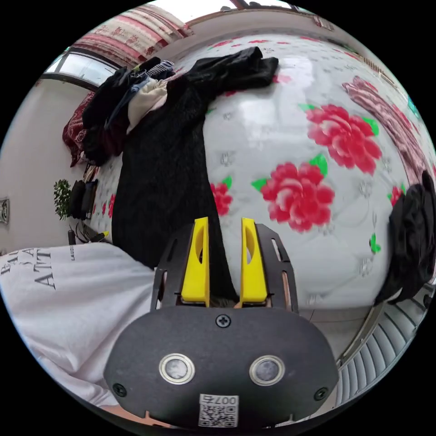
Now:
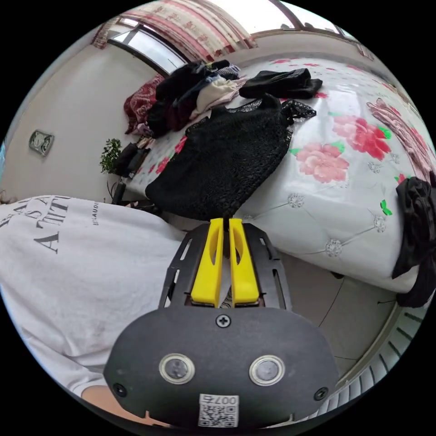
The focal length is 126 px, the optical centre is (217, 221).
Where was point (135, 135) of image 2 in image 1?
[81, 164]
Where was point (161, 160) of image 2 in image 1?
[110, 198]
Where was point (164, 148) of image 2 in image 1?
[109, 179]
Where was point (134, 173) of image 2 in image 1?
[91, 212]
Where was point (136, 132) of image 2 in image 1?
[81, 161]
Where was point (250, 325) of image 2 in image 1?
on the gripper
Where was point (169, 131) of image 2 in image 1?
[110, 157]
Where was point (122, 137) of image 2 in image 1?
[68, 172]
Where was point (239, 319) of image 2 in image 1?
on the gripper
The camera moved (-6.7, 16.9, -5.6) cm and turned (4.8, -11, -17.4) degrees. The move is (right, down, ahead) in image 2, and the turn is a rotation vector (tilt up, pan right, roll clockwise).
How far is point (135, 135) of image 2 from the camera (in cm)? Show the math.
Match in image 1: (81, 164)
Lens distortion: too large to triangulate
Estimated depth: about 150.0 cm
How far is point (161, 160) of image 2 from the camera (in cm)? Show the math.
Match in image 1: (110, 198)
Lens distortion: too large to triangulate
Estimated depth: about 76.2 cm
